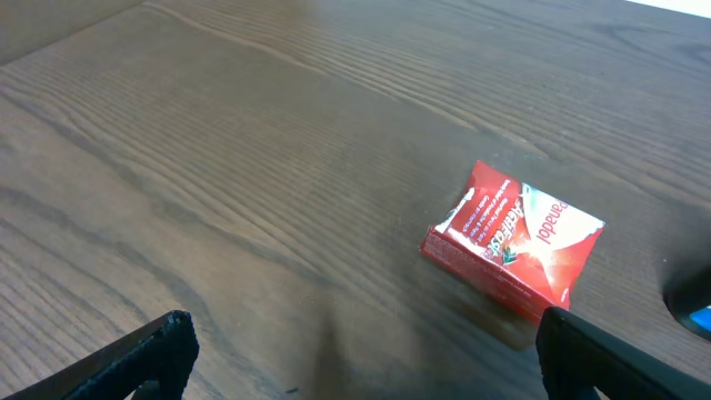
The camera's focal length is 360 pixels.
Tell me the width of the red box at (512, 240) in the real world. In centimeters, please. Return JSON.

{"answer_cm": 7.6}

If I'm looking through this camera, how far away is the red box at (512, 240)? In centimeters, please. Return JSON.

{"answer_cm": 20.3}

